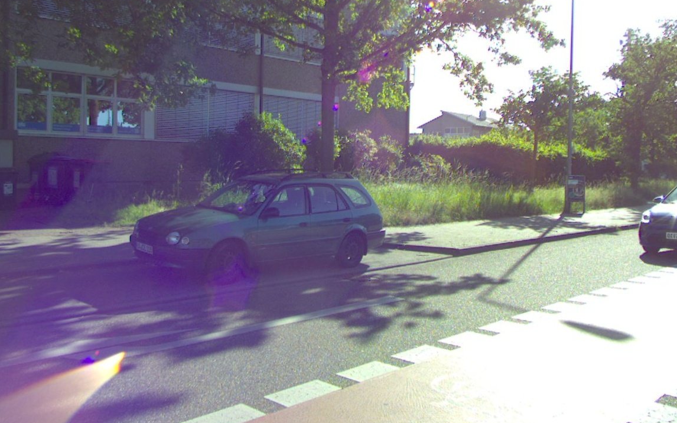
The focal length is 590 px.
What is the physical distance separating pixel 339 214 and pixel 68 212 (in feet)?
23.0

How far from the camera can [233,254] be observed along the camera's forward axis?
7.74 metres

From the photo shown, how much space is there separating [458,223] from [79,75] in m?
14.1

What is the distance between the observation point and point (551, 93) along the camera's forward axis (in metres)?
24.0

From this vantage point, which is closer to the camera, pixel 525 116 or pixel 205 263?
pixel 205 263

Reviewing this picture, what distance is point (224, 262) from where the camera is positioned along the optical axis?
7655 mm

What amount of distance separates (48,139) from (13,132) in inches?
162

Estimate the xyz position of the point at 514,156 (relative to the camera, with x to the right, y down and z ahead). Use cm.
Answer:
(815, -250, 2860)

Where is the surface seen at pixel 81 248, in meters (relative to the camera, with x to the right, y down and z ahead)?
(-4.06, 0.58, 8.93)

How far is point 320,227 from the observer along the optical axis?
29.0 ft

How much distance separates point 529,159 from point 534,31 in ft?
41.7

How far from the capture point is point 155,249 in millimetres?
7492

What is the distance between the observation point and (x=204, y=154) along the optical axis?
19701 mm

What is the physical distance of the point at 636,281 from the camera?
8.82 meters

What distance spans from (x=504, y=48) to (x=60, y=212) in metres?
12.3

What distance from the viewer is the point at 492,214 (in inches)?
717

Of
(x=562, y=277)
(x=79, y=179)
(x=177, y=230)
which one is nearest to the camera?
(x=177, y=230)

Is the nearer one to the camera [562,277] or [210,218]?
[210,218]

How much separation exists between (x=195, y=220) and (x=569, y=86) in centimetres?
1957

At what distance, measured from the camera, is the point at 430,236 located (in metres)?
12.6

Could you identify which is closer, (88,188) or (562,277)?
(562,277)

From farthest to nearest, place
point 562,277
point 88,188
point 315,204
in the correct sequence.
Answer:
point 88,188 > point 315,204 > point 562,277

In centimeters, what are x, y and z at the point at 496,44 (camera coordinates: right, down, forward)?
(436, -450, 1679)
